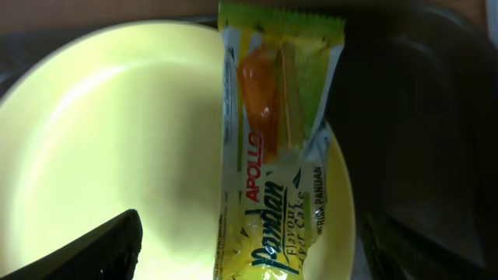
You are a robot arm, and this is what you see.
**Question:** Say the yellow plate at 117,140 is blown leftward. Does it drift toward the edge or the middle of the image?
**Answer:** the edge

**Question:** Would you be wrong to say the yellow plate at 117,140 is in neither the centre nor the left of the picture?
**Answer:** yes

